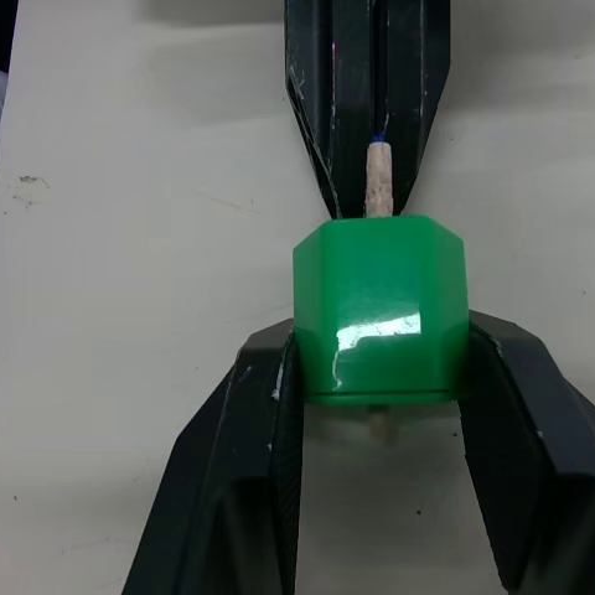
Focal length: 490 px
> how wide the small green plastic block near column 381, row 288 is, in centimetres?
About 3.1 centimetres
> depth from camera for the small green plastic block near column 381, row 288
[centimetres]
About 8.0 centimetres
